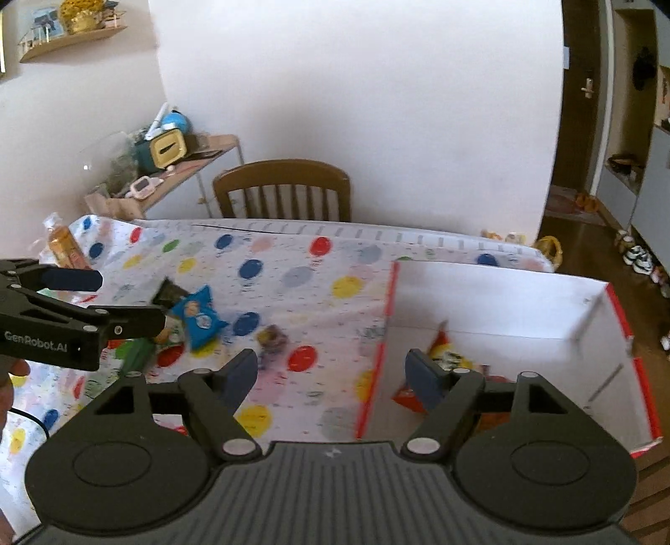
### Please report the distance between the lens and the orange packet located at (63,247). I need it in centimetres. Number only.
48.9

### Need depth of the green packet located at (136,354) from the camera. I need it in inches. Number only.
14.4

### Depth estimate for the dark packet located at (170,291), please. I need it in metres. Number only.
0.437

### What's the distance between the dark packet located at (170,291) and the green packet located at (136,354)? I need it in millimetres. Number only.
113

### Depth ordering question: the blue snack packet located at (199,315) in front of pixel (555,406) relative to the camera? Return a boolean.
false

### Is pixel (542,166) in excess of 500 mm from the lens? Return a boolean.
true

